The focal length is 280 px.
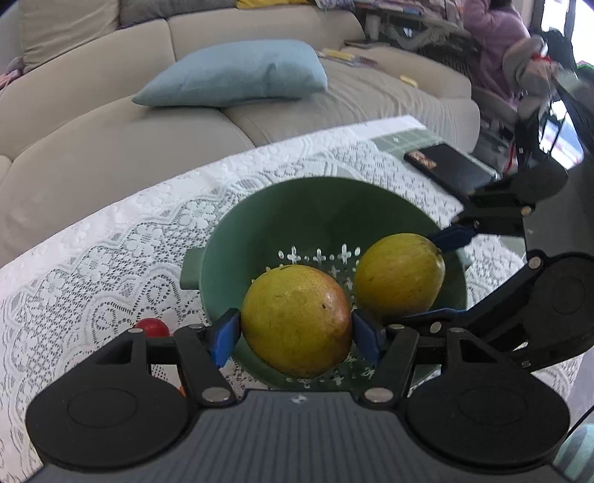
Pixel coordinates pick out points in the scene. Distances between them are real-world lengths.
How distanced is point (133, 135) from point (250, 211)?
446mm

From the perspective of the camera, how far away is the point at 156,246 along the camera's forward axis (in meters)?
0.30

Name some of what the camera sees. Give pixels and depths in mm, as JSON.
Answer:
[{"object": "green colander", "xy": [260, 223], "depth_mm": 244}, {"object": "reddish blush", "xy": [338, 304], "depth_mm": 134}, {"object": "small red fruit", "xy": [152, 327], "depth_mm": 210}]

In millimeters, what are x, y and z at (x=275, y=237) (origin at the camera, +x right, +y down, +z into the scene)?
(-22, -11, 267)

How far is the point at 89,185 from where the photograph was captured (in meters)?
0.38

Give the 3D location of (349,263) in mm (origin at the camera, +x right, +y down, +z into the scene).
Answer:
(54, 16, 291)

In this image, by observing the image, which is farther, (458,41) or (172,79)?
(458,41)

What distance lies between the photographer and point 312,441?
0.150 feet

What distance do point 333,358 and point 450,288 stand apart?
0.400 ft

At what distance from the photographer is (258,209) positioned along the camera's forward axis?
23.7 centimetres

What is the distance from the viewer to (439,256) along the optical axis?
16.7 cm

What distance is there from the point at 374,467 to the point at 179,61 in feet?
2.60

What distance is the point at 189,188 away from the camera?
0.37 m

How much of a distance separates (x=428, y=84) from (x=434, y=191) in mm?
754

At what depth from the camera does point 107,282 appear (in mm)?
262

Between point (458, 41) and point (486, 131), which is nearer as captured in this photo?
point (458, 41)

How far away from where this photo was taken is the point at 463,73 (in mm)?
1081

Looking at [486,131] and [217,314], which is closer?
[217,314]
